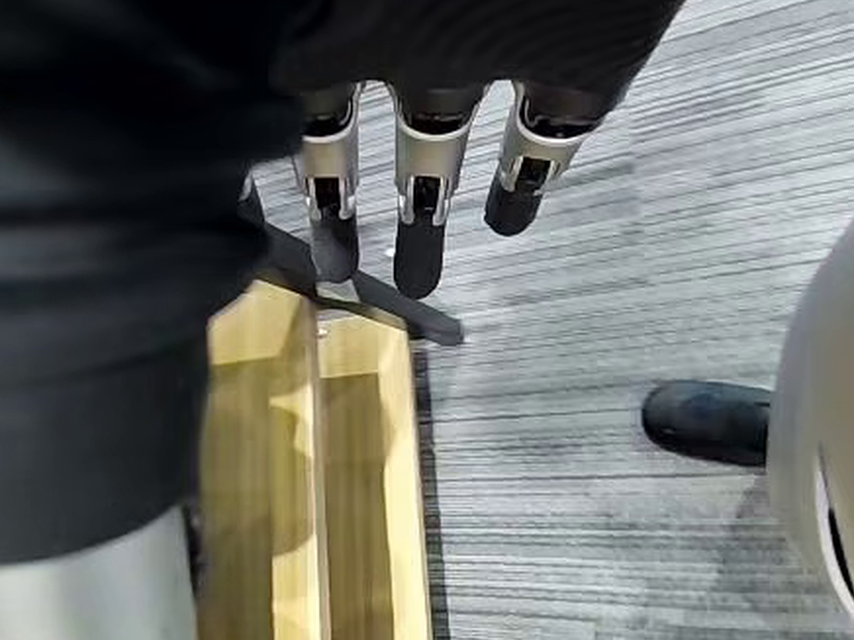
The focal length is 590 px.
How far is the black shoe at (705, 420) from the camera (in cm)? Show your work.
Actual size ~ 6.4 cm
Opposite edges: (701, 457), (710, 383)
Apparent size = sqrt((710 - 701)**2 + (457 - 383)**2) = 75 px
Depth = focal length * actual size / apparent size = 590 * 6.4 / 75 = 50.3 cm
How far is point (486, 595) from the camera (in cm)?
57.2
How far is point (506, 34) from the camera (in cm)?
7.1
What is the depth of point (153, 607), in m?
0.069
